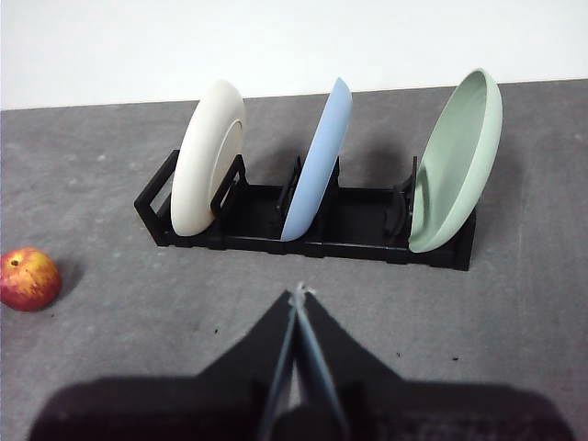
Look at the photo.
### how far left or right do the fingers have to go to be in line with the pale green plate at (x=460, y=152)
6.9 inches right

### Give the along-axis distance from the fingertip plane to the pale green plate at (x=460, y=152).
13.2 inches

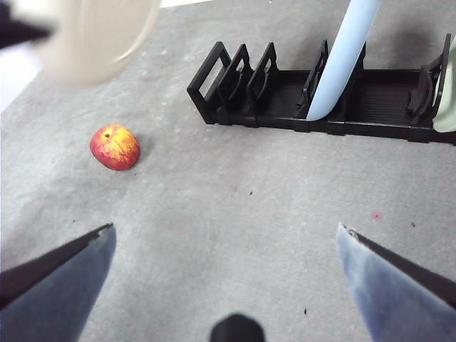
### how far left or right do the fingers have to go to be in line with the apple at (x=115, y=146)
7.3 inches left

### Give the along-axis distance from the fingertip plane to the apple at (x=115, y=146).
14.7 inches

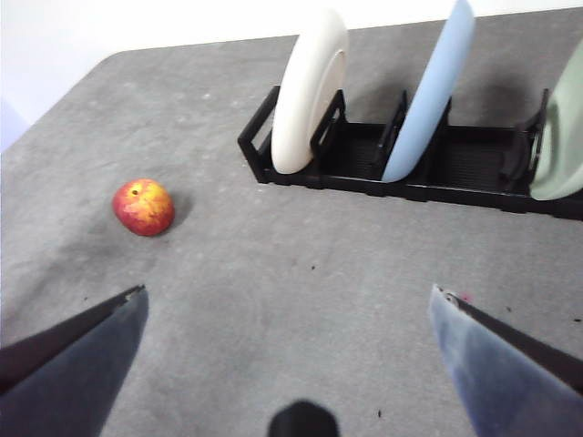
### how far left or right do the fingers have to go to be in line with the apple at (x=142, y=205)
7.8 inches left

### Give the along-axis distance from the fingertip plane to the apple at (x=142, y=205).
14.9 inches

